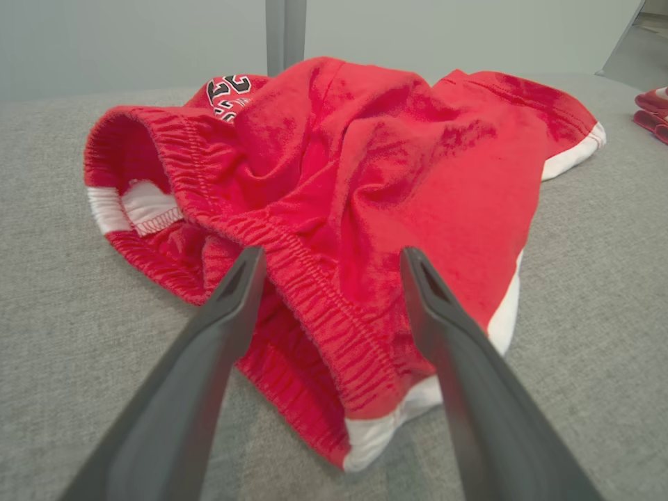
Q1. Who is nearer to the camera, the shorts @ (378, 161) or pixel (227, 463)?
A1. Pixel (227, 463)

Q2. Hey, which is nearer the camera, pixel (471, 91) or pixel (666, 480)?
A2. Pixel (666, 480)

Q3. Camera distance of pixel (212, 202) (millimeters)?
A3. 126 millimeters

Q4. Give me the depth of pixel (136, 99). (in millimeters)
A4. 269 millimeters

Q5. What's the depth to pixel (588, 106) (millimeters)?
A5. 363 millimeters

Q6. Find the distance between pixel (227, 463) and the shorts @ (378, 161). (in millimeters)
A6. 130 millimeters

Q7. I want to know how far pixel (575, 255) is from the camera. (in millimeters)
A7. 188 millimeters

